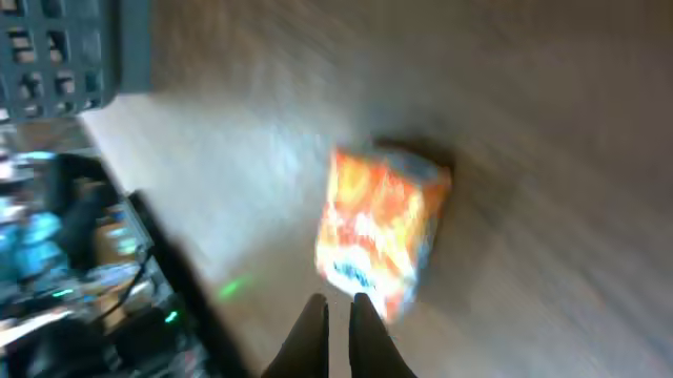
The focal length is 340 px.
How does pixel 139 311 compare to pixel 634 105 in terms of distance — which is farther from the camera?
pixel 139 311

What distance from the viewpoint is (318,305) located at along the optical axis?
0.084 m

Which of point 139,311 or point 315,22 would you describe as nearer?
point 315,22

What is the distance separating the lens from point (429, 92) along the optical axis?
145 mm

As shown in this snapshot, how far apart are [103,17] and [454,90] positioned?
30.2 centimetres

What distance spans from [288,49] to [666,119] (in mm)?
167

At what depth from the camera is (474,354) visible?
0.525ft

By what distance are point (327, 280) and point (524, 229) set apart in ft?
0.420

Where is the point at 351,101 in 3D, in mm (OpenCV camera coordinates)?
(9, -44, 173)

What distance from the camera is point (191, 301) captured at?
15.22 inches

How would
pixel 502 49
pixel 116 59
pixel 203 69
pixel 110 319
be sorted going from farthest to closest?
pixel 110 319 > pixel 116 59 > pixel 203 69 > pixel 502 49

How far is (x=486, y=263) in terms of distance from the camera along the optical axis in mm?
145

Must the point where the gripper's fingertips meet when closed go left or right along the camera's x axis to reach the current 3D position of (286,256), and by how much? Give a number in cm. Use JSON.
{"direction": "left", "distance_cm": 3.4}

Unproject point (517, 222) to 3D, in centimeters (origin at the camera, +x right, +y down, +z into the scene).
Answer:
(7.2, 1.3, 13.3)

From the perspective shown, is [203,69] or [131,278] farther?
[131,278]

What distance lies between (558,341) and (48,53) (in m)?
0.387

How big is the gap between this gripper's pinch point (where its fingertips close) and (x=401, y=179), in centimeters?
6.4

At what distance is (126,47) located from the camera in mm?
314

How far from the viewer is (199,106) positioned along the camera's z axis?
0.282 meters

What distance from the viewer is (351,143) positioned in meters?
0.180

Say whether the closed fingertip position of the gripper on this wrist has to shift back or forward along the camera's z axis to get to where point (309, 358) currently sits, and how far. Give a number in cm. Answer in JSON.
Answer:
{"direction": "back", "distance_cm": 3.4}

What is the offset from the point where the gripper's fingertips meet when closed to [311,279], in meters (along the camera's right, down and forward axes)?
(-0.015, 0.028, 0.140)

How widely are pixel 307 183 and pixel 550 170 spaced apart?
0.131m

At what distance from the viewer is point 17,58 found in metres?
0.262

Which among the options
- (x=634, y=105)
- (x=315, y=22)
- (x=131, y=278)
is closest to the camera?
(x=634, y=105)

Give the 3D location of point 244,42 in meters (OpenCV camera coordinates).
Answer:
(-0.058, -0.095, 0.221)
